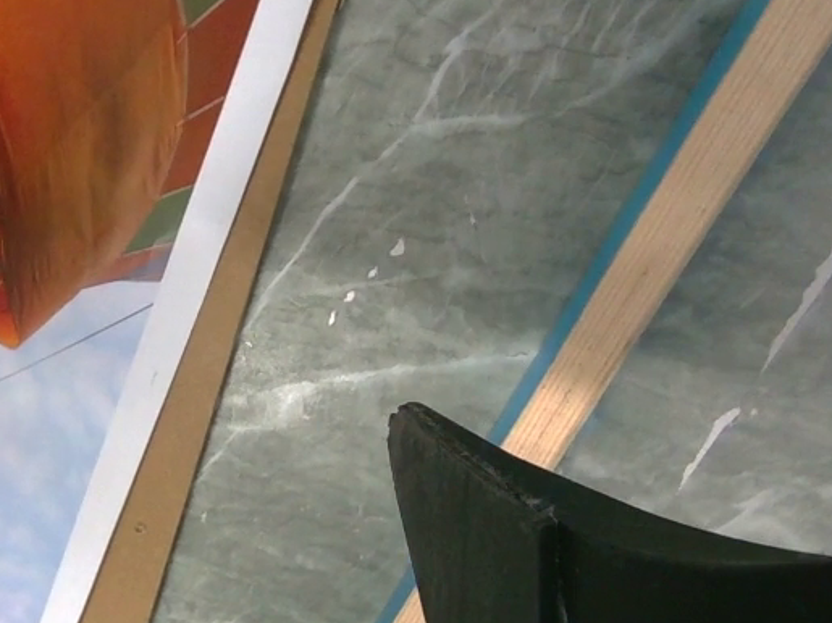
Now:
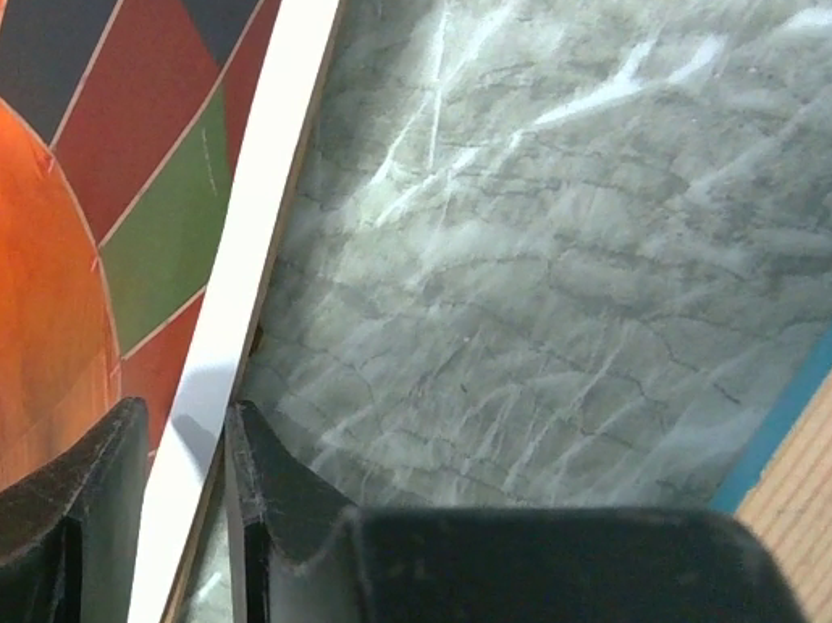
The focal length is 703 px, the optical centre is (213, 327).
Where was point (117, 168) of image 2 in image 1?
out of view
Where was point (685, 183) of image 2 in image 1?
out of view
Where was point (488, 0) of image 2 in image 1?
out of view
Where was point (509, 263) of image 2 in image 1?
out of view
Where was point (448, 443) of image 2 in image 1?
[551, 26]
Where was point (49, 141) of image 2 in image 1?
out of view
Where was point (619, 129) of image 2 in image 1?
out of view
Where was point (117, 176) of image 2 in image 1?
out of view
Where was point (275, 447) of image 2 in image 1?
on the gripper
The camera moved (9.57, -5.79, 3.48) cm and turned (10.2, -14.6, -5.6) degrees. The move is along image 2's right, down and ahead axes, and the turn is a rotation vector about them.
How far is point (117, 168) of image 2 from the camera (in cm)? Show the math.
Match in image 1: out of view, so can't triangulate
Estimated depth ≈ 16.6 cm
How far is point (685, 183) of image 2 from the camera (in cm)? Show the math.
Match in image 1: out of view, so can't triangulate
Estimated depth ≈ 10.6 cm
